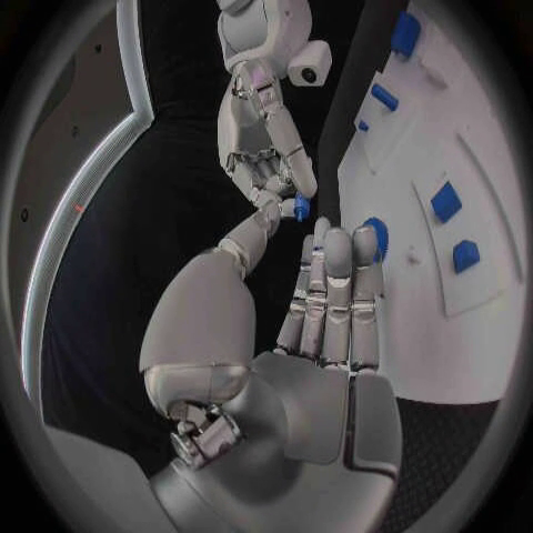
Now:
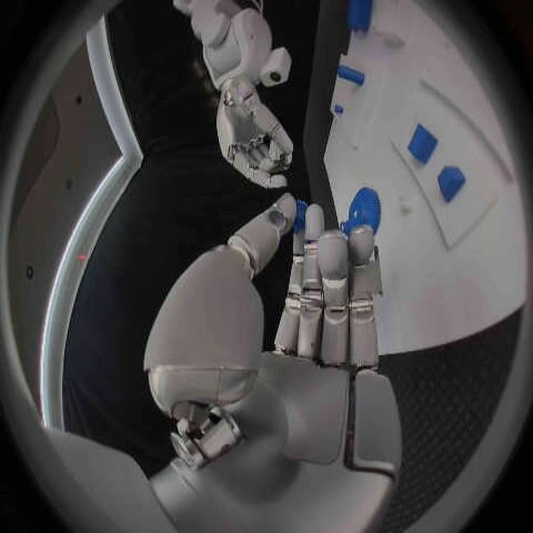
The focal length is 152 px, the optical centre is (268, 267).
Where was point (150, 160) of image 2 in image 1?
[160, 123]
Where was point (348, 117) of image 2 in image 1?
[372, 137]
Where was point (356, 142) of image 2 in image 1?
[376, 168]
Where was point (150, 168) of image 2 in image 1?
[159, 131]
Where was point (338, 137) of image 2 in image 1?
[356, 153]
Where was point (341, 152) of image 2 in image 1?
[357, 171]
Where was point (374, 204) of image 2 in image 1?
[383, 241]
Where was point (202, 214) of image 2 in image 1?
[204, 191]
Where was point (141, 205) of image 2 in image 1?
[144, 168]
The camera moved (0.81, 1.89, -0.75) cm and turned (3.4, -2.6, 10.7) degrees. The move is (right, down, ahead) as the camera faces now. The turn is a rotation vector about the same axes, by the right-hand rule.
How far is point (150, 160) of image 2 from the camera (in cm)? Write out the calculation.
Match in image 1: (160, 123)
Lens distortion: too large to triangulate
Estimated depth: about 114.6 cm
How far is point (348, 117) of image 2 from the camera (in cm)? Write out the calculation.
Match in image 1: (372, 137)
Lens distortion: too large to triangulate
Estimated depth: about 19.0 cm
